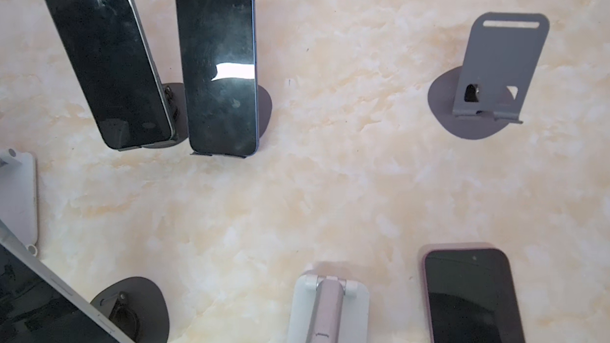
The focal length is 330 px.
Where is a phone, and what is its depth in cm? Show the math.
Location: (214, 3)
Edge pixels: (182, 69), (256, 66)
Apparent size = √((256 - 182)² + (69 - 66)²) = 74 px
Actual size ≈ 7.0 cm
Depth = focal length × actual size / apparent size = 330 × 7.0 / 74 = 31.2 cm
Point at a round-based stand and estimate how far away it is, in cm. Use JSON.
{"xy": [142, 318], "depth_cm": 30.1}
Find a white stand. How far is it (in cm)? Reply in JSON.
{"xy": [1, 177], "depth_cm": 36.2}
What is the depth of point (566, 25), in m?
0.374
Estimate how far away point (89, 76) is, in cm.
30.3
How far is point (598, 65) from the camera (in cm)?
35.1
